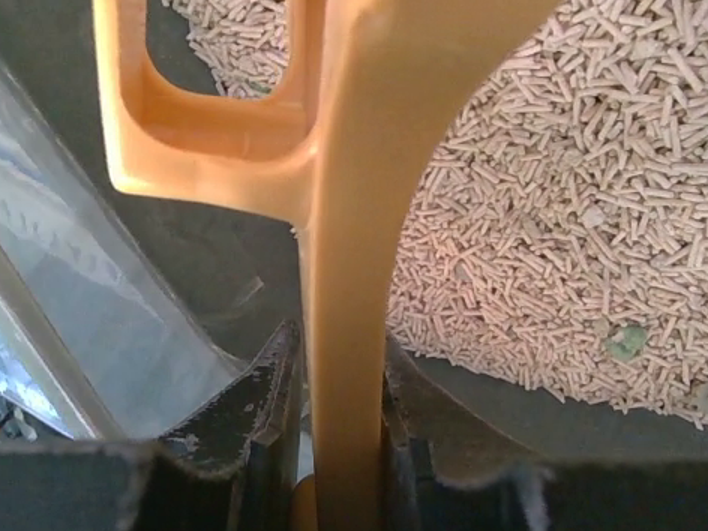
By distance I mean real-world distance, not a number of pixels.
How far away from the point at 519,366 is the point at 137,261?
121 mm

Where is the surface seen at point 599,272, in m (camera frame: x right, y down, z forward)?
(0.061, 0.002, 0.146)

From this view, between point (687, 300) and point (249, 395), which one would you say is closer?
point (249, 395)

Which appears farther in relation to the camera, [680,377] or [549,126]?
[680,377]

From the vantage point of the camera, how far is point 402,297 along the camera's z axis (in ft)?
0.624

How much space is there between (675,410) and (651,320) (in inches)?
1.69

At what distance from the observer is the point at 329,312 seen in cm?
7.0

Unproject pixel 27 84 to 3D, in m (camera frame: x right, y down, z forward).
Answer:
(-0.070, -0.039, 0.122)

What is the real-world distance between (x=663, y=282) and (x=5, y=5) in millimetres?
155

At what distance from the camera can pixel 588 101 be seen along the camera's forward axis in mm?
116

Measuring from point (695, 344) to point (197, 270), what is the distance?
13.1 cm

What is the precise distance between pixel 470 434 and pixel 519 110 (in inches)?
2.82

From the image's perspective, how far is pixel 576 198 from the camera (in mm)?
133

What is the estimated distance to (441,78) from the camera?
2.11 inches

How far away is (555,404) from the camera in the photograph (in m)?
0.193

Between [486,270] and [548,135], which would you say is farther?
[486,270]

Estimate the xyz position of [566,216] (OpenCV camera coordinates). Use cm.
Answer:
(5.0, -1.2, 13.9)

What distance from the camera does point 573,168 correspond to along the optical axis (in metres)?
0.128

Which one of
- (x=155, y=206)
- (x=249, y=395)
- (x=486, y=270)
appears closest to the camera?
(x=249, y=395)

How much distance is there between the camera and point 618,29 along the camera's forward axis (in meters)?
0.105

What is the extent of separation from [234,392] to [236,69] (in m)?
0.086

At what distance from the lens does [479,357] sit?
0.636ft

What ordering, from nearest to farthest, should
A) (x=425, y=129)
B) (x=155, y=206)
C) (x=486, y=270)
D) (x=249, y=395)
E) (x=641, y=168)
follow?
1. (x=425, y=129)
2. (x=249, y=395)
3. (x=641, y=168)
4. (x=155, y=206)
5. (x=486, y=270)
